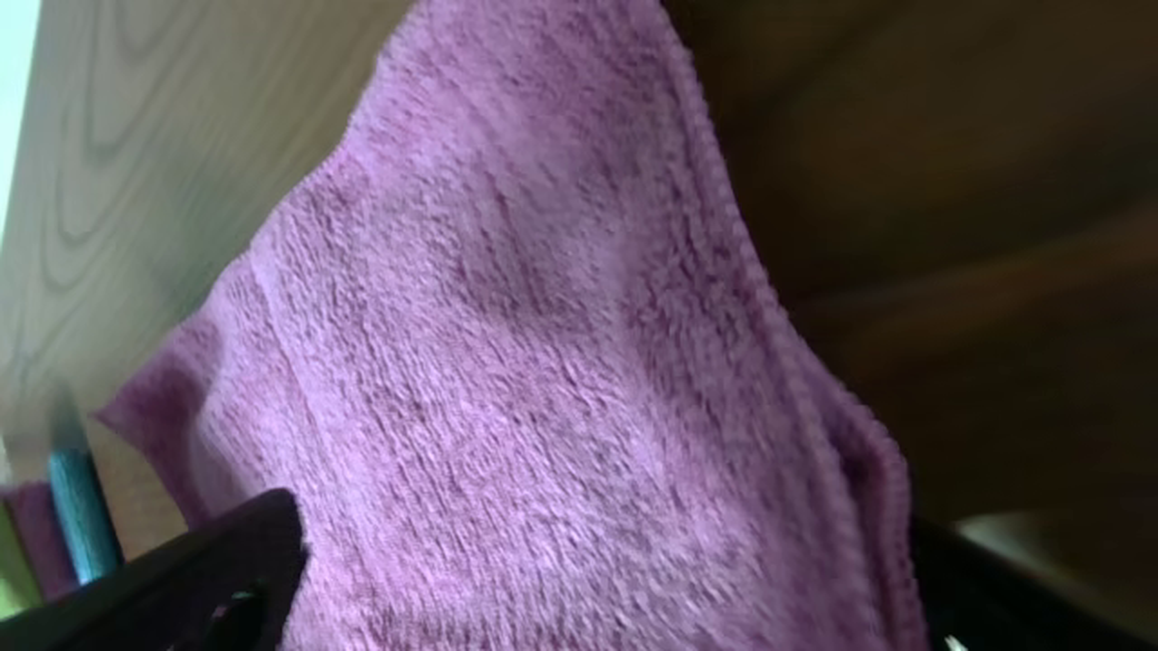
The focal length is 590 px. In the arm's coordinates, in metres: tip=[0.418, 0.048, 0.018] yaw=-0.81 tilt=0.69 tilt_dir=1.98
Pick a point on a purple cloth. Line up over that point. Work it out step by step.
Purple cloth: pixel (489, 353)
Going straight down, the gripper lands at: (645, 486)
Error right in the image ~ -0.042 m
Error up in the image ~ 0.019 m
Image right, in the arm's axes = (cos(yaw), sin(yaw)) = (cos(-0.81), sin(-0.81)) = (0.689, -0.724)
Image up, in the arm's axes = (-sin(yaw), cos(yaw)) = (0.724, 0.689)
Move = error right * image right + error up * image up = -0.042 * (0.689, -0.724) + 0.019 * (0.724, 0.689) = (-0.015, 0.043) m
Goal = tip + move = (0.418, 0.048) + (-0.015, 0.043) = (0.403, 0.091) m
Length of the move = sqrt((-0.015)**2 + 0.043**2) = 0.046 m
Lined up before the move (within 0.02 m)? 0.046 >= 0.02, so no
